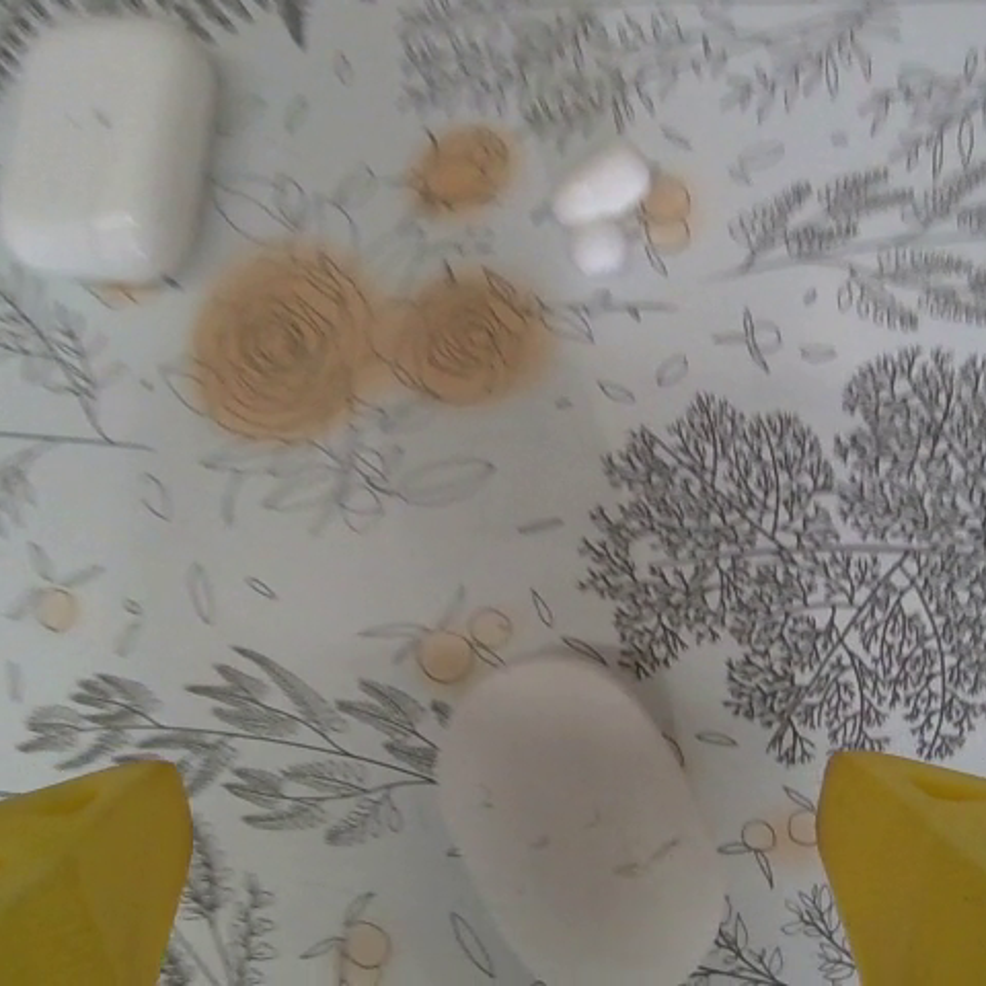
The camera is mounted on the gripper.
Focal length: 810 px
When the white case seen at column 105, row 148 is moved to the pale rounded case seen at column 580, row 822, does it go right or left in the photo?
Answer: right
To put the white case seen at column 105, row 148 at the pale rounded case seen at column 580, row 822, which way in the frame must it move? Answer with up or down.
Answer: down
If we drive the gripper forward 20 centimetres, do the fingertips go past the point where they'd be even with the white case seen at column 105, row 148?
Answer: Yes.
